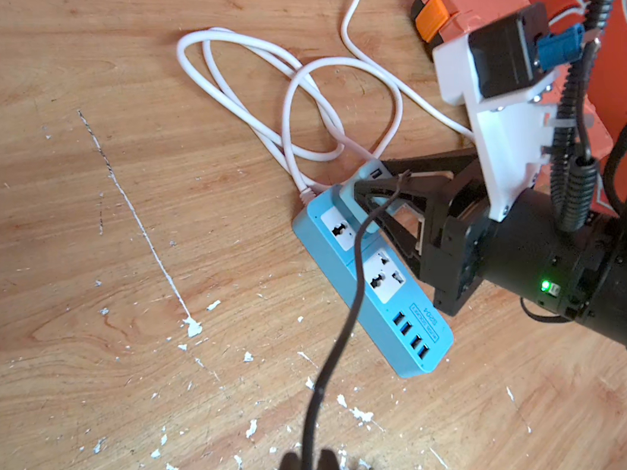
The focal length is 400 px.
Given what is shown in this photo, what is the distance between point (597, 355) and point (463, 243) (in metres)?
0.353

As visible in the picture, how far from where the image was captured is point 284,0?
1.459 feet

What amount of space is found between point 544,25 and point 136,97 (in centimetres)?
28.5

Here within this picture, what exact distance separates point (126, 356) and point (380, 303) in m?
0.184

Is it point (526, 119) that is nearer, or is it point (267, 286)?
point (526, 119)

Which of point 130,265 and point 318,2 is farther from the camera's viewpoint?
point 318,2

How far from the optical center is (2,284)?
0.789 ft

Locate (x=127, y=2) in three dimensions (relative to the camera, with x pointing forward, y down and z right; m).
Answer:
(0.355, -0.192, -0.165)

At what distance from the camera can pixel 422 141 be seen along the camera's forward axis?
0.456 meters

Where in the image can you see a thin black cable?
(340, 342)

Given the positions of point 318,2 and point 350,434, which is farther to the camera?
point 318,2

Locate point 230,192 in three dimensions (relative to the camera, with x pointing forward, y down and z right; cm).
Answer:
(33.0, -3.3, -6.9)

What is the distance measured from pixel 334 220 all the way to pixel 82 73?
0.225 m

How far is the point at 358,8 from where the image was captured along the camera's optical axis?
1.626 ft

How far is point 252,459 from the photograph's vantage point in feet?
0.865

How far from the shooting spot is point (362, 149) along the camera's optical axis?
15.23 inches

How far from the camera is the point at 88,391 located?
0.785 ft

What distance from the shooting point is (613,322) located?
0.205 metres
